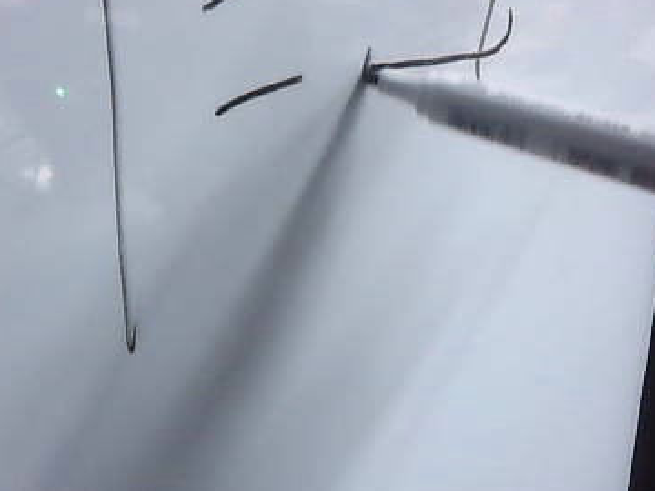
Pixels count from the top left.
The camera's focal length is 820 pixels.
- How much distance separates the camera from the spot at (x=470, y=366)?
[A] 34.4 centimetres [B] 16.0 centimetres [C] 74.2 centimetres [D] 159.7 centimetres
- A
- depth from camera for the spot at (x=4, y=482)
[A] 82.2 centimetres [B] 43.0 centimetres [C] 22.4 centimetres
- C
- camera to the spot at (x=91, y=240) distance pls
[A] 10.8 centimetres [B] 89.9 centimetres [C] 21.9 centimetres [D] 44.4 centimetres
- C
